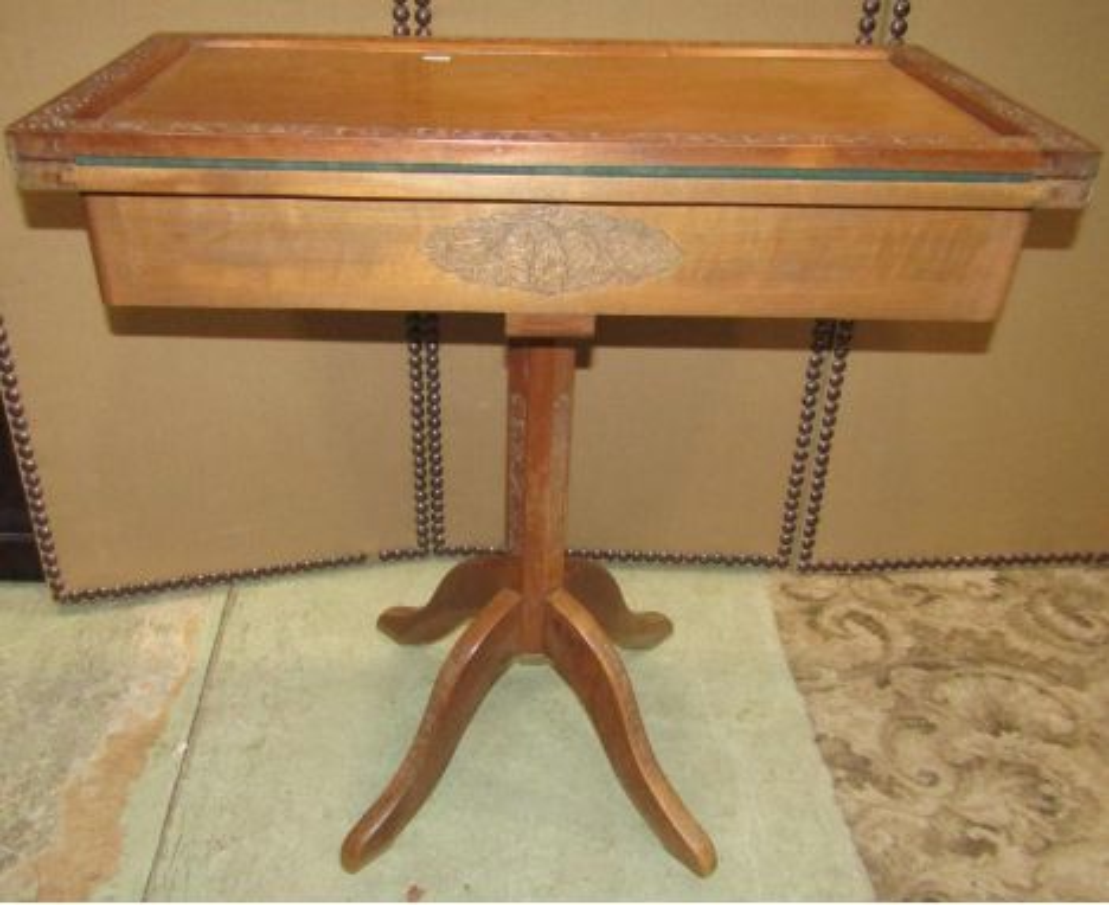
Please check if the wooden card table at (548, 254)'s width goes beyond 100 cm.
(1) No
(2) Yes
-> 1
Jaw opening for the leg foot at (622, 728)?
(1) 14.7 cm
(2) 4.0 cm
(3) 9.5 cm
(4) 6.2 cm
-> 2
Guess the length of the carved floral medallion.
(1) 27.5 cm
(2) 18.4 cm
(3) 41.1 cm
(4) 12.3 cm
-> 2
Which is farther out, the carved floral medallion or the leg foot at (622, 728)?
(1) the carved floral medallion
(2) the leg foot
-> 2
